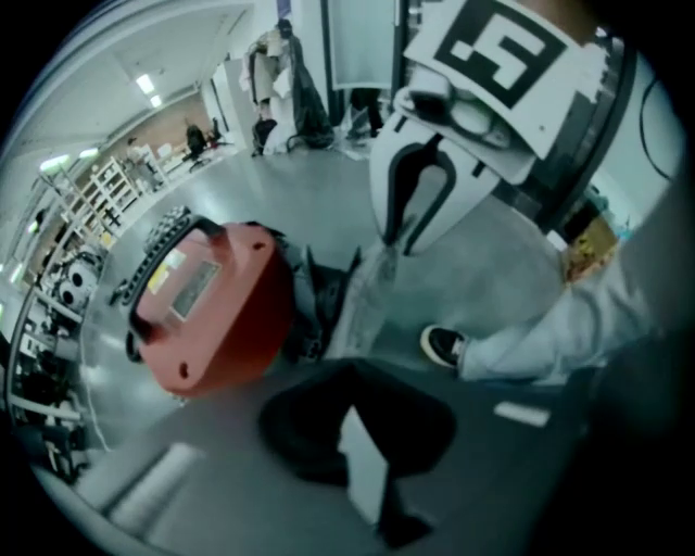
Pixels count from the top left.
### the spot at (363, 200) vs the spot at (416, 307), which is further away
spot at (363, 200)

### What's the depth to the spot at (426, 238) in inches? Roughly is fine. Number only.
5

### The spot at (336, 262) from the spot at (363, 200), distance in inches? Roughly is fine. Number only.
17

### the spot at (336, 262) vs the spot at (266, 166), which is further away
spot at (266, 166)

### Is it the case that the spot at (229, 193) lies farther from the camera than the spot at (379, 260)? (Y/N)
Y

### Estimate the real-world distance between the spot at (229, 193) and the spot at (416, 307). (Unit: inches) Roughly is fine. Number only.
58

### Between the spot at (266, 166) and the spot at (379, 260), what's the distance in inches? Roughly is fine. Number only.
66

